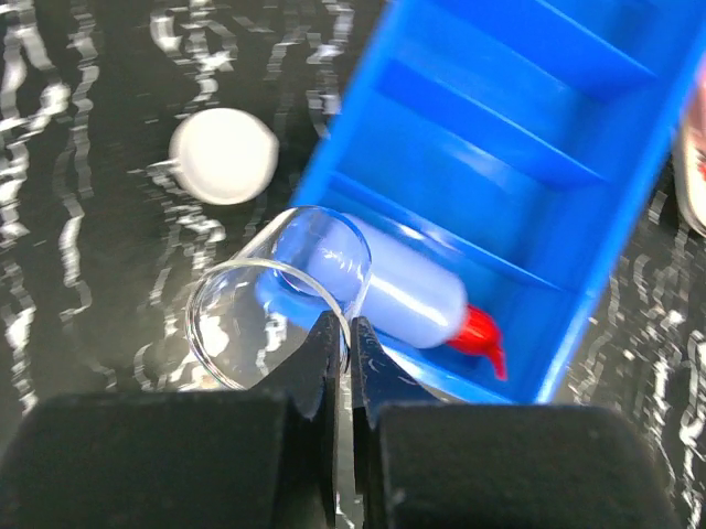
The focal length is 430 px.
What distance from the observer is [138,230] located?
309mm

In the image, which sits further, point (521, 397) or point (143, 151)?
point (143, 151)

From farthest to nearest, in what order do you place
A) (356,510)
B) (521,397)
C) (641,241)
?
(641,241), (356,510), (521,397)

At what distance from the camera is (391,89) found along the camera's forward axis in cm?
31.1

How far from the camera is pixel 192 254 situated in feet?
1.035

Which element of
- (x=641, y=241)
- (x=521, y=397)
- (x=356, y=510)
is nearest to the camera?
(x=521, y=397)

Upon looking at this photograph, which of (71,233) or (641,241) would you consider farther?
(641,241)

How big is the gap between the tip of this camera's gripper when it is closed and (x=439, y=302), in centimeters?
14.8

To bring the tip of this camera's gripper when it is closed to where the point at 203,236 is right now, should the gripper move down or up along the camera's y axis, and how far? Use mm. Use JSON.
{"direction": "up", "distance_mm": 43}

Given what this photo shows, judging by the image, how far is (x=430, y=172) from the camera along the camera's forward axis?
0.335 metres

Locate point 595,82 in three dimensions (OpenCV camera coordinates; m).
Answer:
(0.187, -0.145, 0.331)

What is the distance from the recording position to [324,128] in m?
0.325

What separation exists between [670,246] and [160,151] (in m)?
0.432

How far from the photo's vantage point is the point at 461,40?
333 mm

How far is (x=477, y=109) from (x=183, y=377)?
0.927 ft

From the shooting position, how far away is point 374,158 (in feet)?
1.071

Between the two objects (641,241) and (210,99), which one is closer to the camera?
(210,99)

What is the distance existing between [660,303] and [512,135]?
22.2cm

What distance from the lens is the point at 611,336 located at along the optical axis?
375mm

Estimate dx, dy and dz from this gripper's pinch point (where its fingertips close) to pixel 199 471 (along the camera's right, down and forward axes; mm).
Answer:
(-10, -4, -116)

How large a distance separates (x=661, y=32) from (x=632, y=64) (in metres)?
0.052

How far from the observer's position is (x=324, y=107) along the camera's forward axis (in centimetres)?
32.5

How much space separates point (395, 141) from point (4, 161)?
275 millimetres

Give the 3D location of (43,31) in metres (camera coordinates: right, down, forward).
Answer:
(-0.212, -0.162, 0.291)

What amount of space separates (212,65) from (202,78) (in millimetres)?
12

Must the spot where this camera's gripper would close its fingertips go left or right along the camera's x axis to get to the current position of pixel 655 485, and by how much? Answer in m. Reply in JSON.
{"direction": "right", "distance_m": 0.024}

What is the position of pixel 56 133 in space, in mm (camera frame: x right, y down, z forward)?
(-207, -94, 296)
